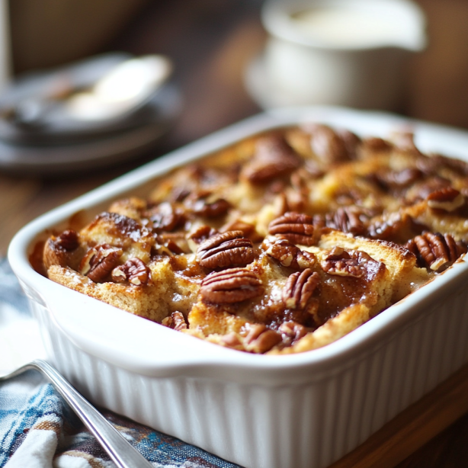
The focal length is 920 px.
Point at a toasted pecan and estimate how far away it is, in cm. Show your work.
Pixel: (230, 286)
Endpoints: (200, 289), (261, 283)
Apparent span = sqrt((261 - 200)**2 + (289 - 283)**2) = 61 px
Physical span ~ 3.1 cm
Distance from the camera = focal length * physical span / apparent span = 920 * 3.1 / 61 = 46.8 cm
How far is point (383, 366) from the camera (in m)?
0.45
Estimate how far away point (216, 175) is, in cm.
60.3
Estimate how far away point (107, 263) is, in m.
0.49
